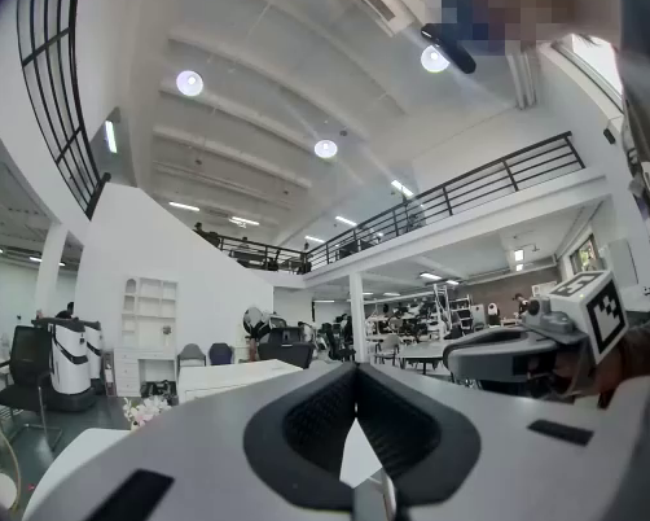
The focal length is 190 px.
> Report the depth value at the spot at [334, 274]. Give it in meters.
5.171
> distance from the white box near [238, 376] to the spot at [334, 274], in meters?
4.605
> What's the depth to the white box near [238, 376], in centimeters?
60.1
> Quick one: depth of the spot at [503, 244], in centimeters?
293.0
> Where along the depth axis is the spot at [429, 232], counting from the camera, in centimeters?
317.9
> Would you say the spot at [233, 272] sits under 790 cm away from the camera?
yes
